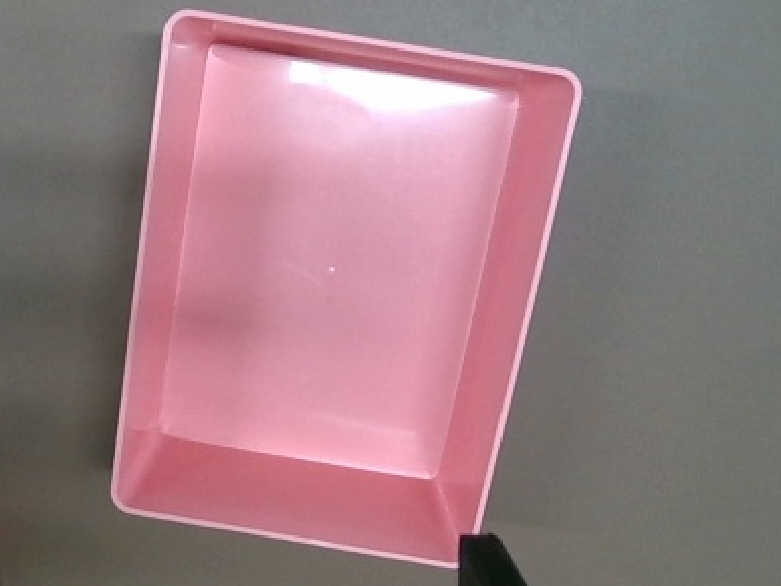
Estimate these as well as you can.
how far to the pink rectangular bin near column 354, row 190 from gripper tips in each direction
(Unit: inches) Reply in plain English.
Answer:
Relative to the jaws and in their own frame, the pink rectangular bin near column 354, row 190 is 2.6 in right, 2.6 in up and 16.0 in forward.
